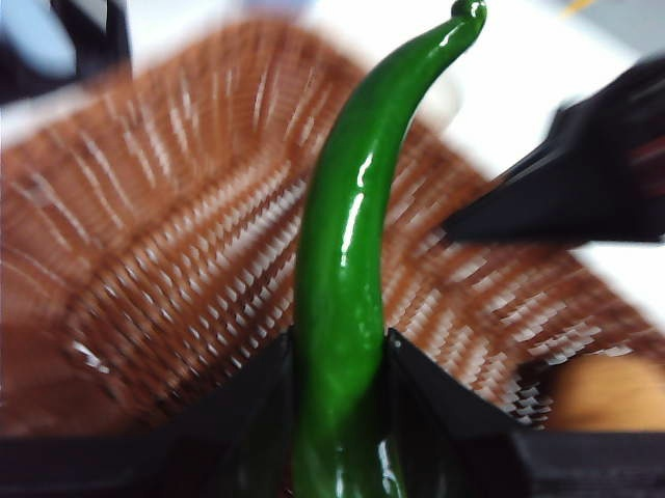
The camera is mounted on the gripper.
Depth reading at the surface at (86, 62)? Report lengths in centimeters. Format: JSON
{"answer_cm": 40.9}
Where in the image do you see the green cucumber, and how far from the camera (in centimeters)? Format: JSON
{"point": [343, 269], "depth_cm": 11.6}
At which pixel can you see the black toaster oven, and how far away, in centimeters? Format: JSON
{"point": null, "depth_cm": null}
